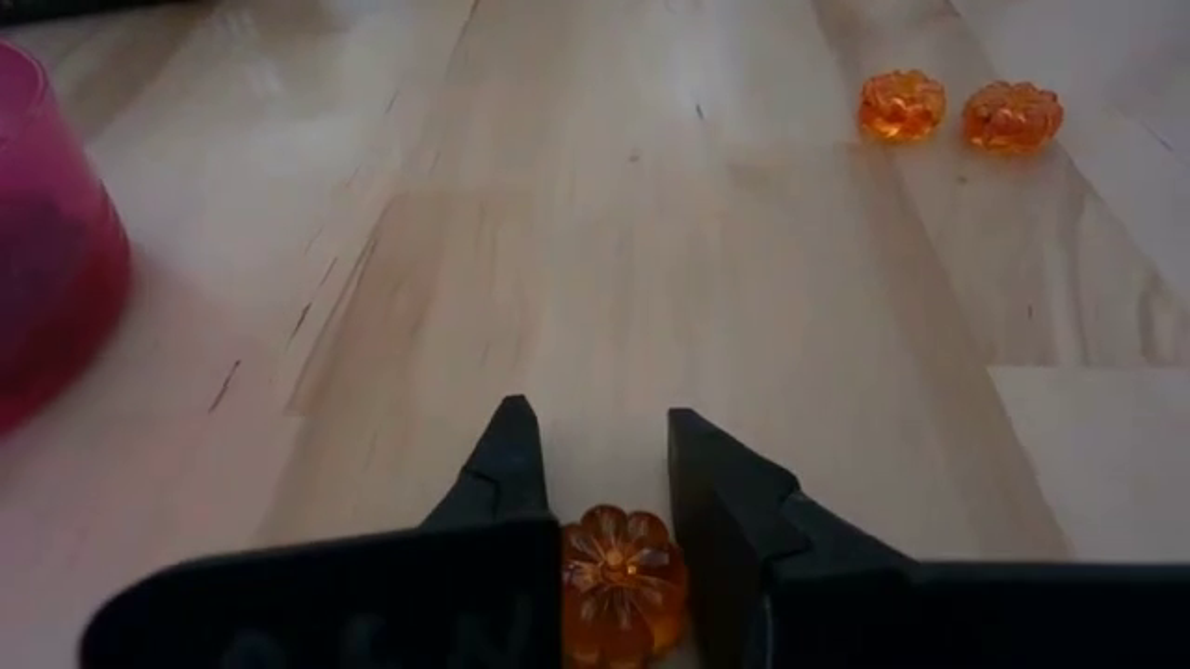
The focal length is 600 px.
For my lab report, what is the width of the small orange bead seen at (902, 95)? Use a full sentence.
Answer:
From the image, the width of the small orange bead seen at (902, 95) is estimated at 2 cm.
Is the small orange trinket seen at (625, 582) nearer to the camera than the small orange bead seen at (902, 95), or the other way round? Use a full sentence.
Answer:
Of the two, the small orange bead seen at (902, 95) and the small orange trinket seen at (625, 582), the one nearest the camera is the small orange trinket.
Judging from the image, how far is the small orange trinket seen at (625, 582) from the small orange bead seen at (902, 95)? Use a full sentence.
Answer:
Going straight from the small orange trinket seen at (625, 582) to the small orange bead seen at (902, 95) covers 15 cm.
